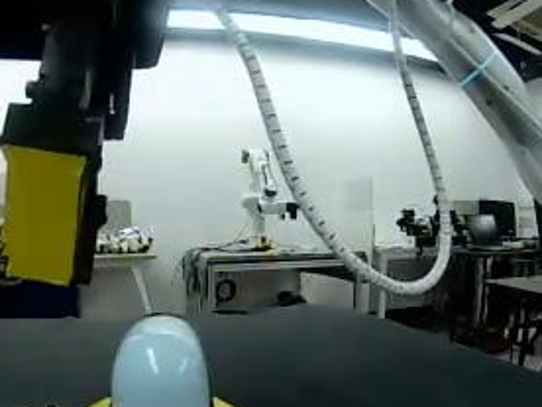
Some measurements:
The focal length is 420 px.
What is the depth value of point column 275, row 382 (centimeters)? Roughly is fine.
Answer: That's 35 centimeters.
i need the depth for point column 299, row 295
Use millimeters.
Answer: Maybe 3170 millimeters.
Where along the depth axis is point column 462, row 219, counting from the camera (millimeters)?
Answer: Close to 3159 millimeters.
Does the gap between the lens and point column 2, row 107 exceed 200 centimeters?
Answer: Yes.
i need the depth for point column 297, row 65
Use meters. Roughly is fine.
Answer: Its depth is about 3.51 meters.
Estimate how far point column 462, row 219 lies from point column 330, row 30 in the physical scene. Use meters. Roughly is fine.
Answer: It's about 1.82 meters.
